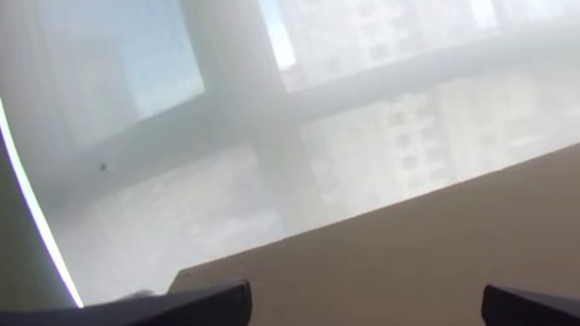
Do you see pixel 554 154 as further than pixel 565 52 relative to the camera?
No

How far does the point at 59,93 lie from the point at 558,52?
977 mm

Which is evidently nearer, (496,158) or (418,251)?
(418,251)

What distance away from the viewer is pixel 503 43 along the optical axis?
62.1 centimetres

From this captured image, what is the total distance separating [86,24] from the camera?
65.4 centimetres

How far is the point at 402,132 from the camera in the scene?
26.56 inches

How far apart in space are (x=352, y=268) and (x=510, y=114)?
1.564 feet

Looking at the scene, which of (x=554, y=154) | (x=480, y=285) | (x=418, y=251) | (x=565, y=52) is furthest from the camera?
(x=565, y=52)

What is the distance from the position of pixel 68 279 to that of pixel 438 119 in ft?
2.866

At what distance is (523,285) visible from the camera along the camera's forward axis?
262 mm

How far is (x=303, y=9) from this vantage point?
0.632 meters

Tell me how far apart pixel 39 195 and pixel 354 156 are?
2.212 feet

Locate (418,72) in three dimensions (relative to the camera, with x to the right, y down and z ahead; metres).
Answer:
(0.216, -0.159, 0.646)

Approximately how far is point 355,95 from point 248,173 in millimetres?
231

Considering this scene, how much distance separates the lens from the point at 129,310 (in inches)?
2.69

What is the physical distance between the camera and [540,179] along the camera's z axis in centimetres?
42.0

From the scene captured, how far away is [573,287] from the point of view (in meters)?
0.231

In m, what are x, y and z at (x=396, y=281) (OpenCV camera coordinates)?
(0.095, 0.108, 0.340)

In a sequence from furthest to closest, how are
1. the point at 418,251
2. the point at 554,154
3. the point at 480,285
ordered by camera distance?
1. the point at 554,154
2. the point at 418,251
3. the point at 480,285

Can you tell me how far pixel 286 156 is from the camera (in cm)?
69.6

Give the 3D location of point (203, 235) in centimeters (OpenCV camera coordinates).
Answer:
(-16.8, 13.6, 74.1)

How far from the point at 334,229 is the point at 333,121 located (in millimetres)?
232
